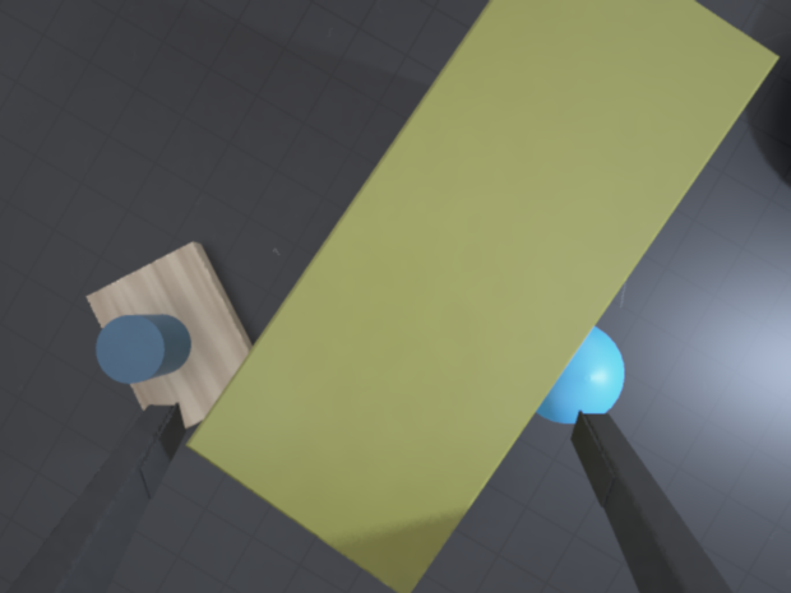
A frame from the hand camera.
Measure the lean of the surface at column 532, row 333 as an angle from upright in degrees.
90
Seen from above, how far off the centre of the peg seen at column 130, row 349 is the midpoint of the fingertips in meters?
0.093
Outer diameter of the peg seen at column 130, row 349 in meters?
0.025
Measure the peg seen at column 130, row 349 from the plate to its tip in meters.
0.024
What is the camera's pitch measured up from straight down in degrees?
2
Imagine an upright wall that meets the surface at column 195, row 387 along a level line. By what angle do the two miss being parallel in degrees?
90
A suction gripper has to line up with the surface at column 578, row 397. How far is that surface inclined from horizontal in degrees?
22
